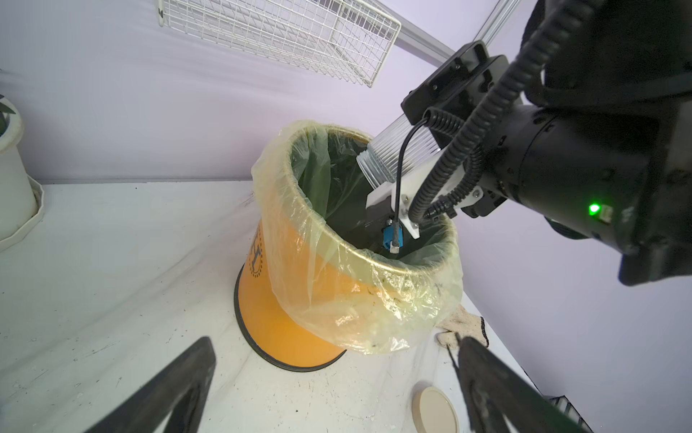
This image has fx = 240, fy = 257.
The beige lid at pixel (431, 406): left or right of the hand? Right.
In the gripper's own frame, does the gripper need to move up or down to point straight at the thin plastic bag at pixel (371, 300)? Down.
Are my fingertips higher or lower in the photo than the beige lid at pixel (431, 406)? Higher.
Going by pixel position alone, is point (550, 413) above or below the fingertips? Below.
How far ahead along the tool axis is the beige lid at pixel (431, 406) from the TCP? Approx. 17.2 centimetres.
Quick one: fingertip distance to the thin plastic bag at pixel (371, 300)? Approx. 11.3 centimetres.
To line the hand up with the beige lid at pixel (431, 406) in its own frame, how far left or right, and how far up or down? 15.7 centimetres to the right, 38.3 centimetres down.
